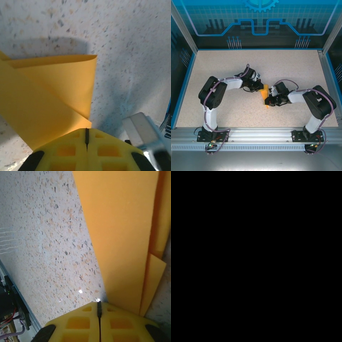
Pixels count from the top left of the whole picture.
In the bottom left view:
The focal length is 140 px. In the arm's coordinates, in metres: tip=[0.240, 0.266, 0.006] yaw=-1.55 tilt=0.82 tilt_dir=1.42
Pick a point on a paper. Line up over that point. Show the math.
Paper: at (122, 235)
Spot straight below the gripper: (103, 307)
Offset right in the picture ~ 0.017 m
Offset up in the picture ~ 0.052 m
Picture right, in the arm's axes = (cos(yaw), sin(yaw)) = (cos(-1.55), sin(-1.55)) = (0.021, -1.000)
Picture up, in the arm's axes = (-sin(yaw), cos(yaw)) = (1.000, 0.021)
Move = offset right * picture right + offset up * picture up = 0.017 * (0.021, -1.000) + 0.052 * (1.000, 0.021) = (0.052, -0.016) m
Goal = tip + move = (0.240, 0.266) + (0.052, -0.016) = (0.292, 0.250) m
Length of the move = sqrt(0.052**2 + (-0.016)**2) = 0.054 m
Lined up before the move (within 0.02 m)? 0.054 >= 0.02, so no
